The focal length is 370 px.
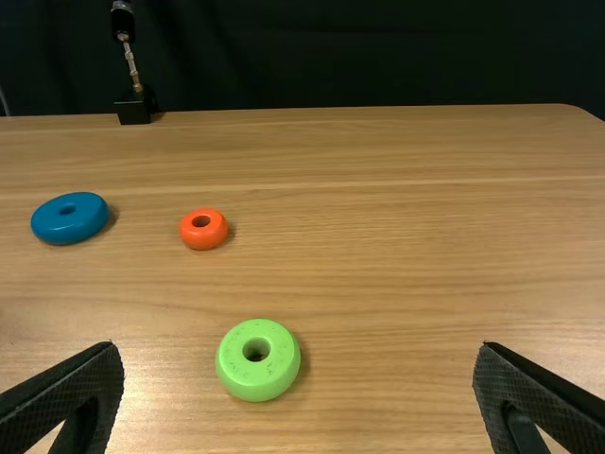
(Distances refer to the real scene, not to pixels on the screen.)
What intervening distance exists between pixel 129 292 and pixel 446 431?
0.803ft

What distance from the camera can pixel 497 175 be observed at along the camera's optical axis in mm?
423

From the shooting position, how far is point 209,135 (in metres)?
0.516

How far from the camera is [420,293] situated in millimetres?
287

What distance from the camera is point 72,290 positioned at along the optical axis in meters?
0.296

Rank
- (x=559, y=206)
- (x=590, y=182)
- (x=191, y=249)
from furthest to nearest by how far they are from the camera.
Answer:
(x=590, y=182) → (x=559, y=206) → (x=191, y=249)

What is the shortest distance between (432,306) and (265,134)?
340 mm

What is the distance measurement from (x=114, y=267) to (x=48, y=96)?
0.554m

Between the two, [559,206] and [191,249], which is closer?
[191,249]

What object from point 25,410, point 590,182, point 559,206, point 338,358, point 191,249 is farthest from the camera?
point 590,182

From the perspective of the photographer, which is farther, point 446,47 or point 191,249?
point 446,47

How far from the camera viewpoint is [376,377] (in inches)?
9.20

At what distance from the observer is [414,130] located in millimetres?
519

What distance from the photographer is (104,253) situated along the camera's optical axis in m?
0.331

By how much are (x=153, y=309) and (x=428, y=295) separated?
0.212 meters

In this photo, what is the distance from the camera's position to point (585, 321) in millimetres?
264

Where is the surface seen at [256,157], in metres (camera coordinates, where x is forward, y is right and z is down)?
(0.464, -0.051, -0.090)

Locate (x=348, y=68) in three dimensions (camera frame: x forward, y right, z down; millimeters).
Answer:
(654, 92, -287)

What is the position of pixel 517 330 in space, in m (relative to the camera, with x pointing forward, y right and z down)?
(0.259, 0.157, 0.073)

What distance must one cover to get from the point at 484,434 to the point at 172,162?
416mm

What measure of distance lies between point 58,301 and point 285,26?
54.8cm

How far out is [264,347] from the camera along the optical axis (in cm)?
23.6

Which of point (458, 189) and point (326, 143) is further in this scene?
point (326, 143)
